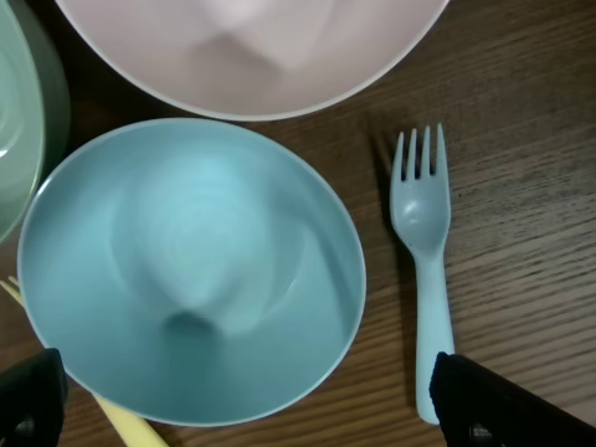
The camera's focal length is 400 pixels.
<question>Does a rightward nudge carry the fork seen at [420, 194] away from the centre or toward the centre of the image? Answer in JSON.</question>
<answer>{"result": "away from the centre"}</answer>
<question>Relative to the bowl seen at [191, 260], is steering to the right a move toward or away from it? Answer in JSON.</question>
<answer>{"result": "away from"}</answer>
